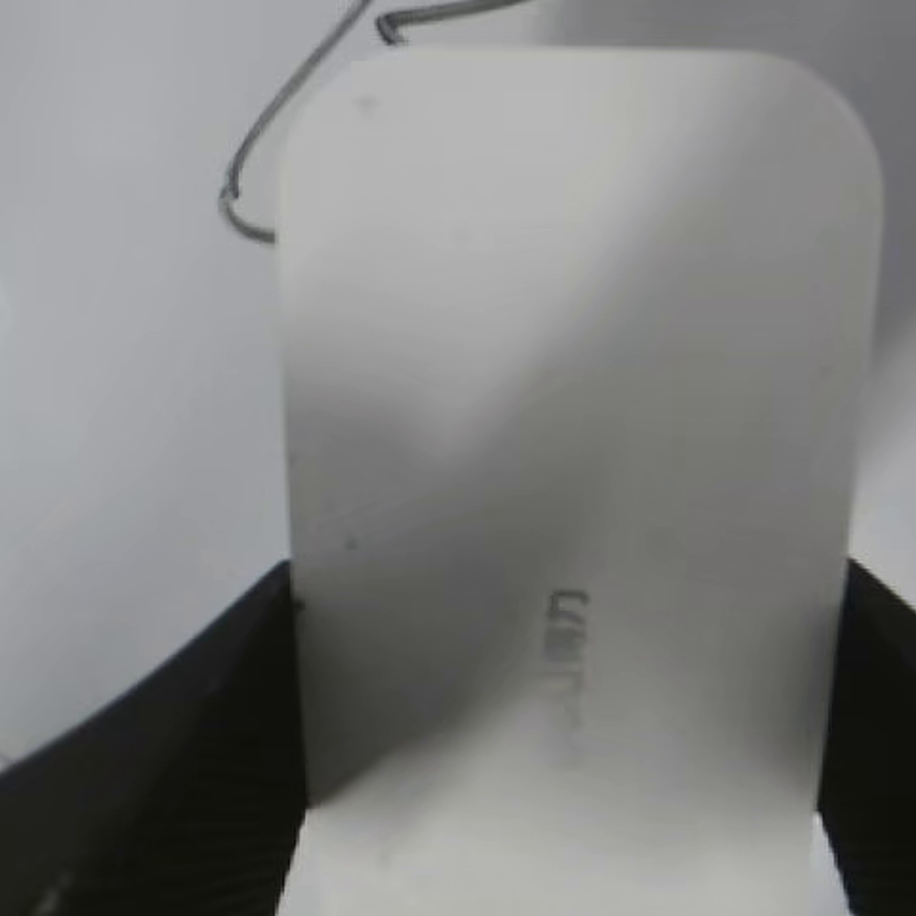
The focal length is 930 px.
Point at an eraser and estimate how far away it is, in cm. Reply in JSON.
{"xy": [575, 439], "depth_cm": 10.5}
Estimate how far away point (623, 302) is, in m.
0.101
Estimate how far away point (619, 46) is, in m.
0.185
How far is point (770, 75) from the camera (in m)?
0.095
